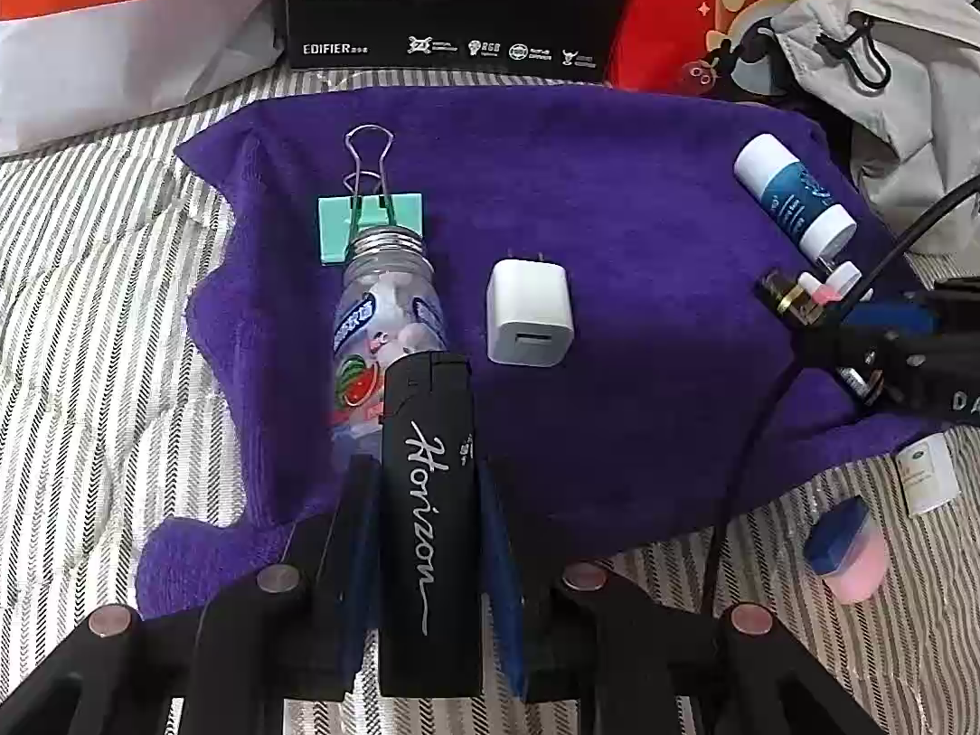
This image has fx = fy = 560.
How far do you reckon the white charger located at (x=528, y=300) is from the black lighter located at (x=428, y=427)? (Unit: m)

The distance is about 0.081 metres.

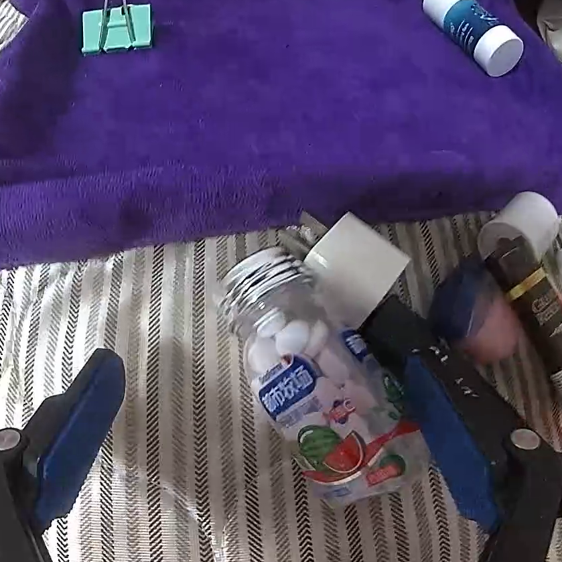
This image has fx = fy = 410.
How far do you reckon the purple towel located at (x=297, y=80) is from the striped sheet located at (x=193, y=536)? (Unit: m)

The distance is about 0.210 metres.

